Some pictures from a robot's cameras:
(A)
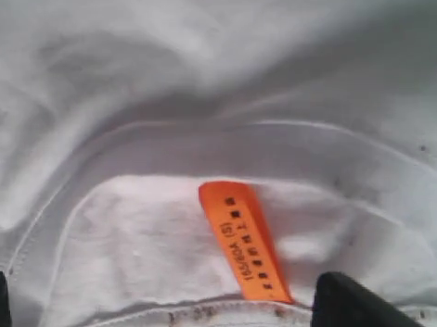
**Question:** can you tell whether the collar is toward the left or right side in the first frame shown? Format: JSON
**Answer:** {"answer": "left"}

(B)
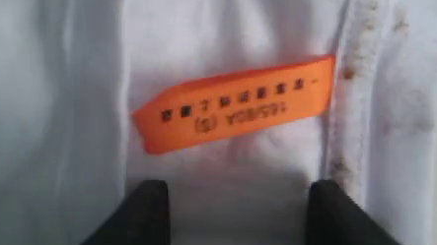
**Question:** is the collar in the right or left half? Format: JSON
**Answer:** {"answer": "right"}

